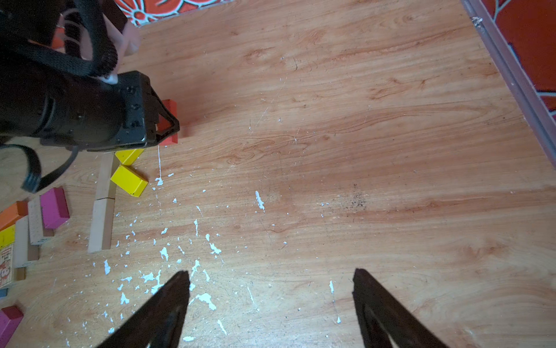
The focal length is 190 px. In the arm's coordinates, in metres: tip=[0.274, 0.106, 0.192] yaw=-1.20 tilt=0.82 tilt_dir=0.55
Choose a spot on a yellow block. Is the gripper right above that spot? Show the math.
Yellow block: at (124, 178)
Spot straight below the gripper: (298, 257)
Offset right in the image ≈ -0.284 m
Offset up in the image ≈ 0.112 m
Image right, in the arm's axes = (cos(yaw), sin(yaw)) = (cos(-1.20), sin(-1.20)) = (0.362, -0.932)
Image up, in the arm's axes = (-sin(yaw), cos(yaw)) = (0.932, 0.362)
Move = offset right * image right + offset up * image up = -0.284 * (0.362, -0.932) + 0.112 * (0.932, 0.362) = (0.002, 0.305) m
Goal = tip + move = (0.274, 0.106) + (0.002, 0.305) = (0.276, 0.411) m
Length of the move = sqrt(0.002^2 + 0.305^2) = 0.305 m
Lined up (within 0.02 m)? 0.305 >= 0.02, so no
